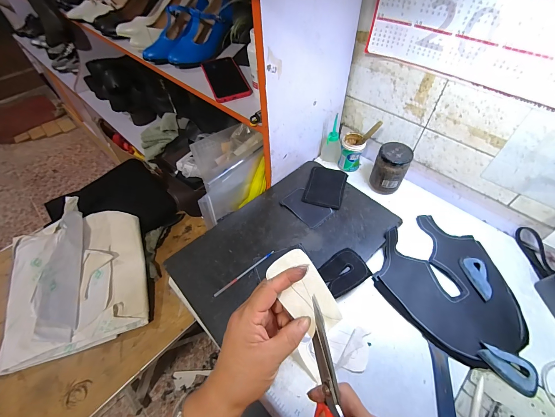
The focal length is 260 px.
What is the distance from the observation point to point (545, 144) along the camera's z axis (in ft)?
1.33

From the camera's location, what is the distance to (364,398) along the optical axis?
36.9 centimetres

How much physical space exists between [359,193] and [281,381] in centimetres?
37.4

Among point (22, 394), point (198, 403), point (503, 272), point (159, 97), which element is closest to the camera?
point (198, 403)

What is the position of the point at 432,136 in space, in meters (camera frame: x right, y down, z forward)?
(0.316, -0.145, 0.531)

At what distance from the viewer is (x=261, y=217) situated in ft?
1.76

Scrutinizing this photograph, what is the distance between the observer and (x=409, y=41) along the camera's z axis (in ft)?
1.52

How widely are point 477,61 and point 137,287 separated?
86.3 cm

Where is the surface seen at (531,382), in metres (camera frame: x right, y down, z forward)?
(0.352, 0.241, 0.362)

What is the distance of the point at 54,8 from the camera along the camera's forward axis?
1.02 m

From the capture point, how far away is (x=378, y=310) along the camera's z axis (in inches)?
17.24

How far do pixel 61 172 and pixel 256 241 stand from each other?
7.135ft

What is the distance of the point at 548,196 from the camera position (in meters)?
0.45

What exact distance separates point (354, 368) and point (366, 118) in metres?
0.52

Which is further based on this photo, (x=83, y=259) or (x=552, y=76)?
(x=83, y=259)

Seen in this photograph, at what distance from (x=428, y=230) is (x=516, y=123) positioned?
0.22 m

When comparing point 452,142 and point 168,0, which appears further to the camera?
point 168,0

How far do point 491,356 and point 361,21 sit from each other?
60.3cm

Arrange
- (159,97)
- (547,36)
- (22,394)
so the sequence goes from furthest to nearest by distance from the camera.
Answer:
(159,97)
(22,394)
(547,36)

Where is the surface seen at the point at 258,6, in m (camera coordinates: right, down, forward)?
(-0.024, -0.257, 0.332)

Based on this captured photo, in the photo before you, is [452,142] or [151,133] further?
[151,133]

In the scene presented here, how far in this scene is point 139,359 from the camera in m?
0.61

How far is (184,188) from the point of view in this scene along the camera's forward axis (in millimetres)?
654
